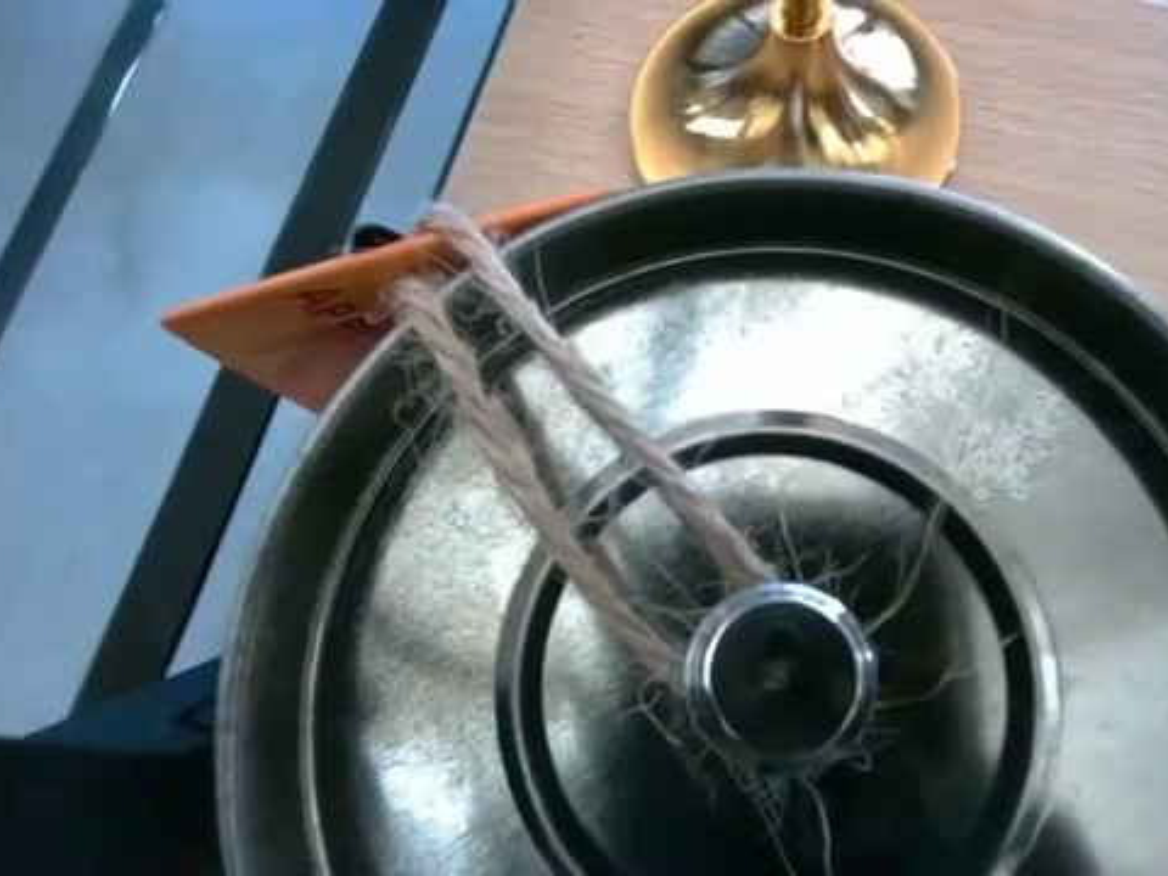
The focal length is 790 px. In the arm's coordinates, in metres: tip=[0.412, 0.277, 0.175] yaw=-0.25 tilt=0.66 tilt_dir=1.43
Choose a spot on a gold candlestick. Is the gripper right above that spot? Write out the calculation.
Gold candlestick: at (809, 83)
Going straight down, the gripper lands at: (766, 606)
Gap right in the picture: about 0.011 m
Gap up in the picture: about 0.093 m
Picture right, in the arm's axes = (cos(yaw), sin(yaw)) = (cos(-0.25), sin(-0.25)) = (0.969, -0.247)
Picture up, in the arm's axes = (-sin(yaw), cos(yaw)) = (0.247, 0.969)
Move = gap right * picture right + gap up * picture up = 0.011 * (0.969, -0.247) + 0.093 * (0.247, 0.969) = (0.034, 0.087) m
Target = tip + move = (0.412, 0.277) + (0.034, 0.087) = (0.446, 0.364) m
Length of the move = sqrt(0.034^2 + 0.087^2) = 0.093 m
Lined up (within 0.02 m)? 0.093 >= 0.02, so no
